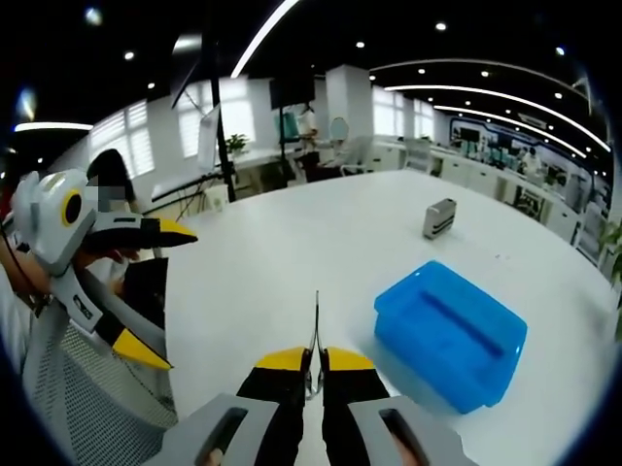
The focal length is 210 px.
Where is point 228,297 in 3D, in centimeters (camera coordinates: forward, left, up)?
(28.1, 12.5, -7.3)

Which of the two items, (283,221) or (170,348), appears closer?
(170,348)

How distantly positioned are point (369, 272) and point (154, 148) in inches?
183.08

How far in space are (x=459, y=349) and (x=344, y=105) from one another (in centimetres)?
433.9

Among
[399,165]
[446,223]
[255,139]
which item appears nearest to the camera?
[446,223]

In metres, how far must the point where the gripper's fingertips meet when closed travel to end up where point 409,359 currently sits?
0.118

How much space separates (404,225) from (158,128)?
466.9cm

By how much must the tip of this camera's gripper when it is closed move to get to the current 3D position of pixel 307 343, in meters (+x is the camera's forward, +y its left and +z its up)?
(0.090, 0.011, -0.045)

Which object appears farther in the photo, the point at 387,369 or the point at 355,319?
the point at 355,319

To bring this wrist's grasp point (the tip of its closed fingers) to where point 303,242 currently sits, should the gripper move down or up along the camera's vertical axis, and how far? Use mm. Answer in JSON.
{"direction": "up", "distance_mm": 74}

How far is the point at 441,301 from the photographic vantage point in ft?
0.766

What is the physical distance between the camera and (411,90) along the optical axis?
4189mm

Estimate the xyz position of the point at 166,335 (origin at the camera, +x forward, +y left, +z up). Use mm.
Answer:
(215, 204, -121)

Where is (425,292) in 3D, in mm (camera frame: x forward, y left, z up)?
(251, -155, -61)

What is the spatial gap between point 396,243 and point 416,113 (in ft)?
21.411

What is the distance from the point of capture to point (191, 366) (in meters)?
0.181

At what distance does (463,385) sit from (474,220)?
522 millimetres

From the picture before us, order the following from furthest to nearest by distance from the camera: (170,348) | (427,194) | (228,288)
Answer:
1. (427,194)
2. (228,288)
3. (170,348)

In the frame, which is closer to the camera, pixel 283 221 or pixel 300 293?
pixel 300 293

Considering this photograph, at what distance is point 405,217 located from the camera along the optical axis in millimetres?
475

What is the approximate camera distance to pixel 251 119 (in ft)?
11.890

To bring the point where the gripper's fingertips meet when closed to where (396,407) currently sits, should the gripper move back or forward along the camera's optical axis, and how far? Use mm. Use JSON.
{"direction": "back", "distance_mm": 78}

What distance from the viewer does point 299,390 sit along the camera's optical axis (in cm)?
6.3

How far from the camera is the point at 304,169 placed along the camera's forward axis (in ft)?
7.399

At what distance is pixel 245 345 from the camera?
0.213 metres

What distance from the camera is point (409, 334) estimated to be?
0.531 ft

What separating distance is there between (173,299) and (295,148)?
2.342m
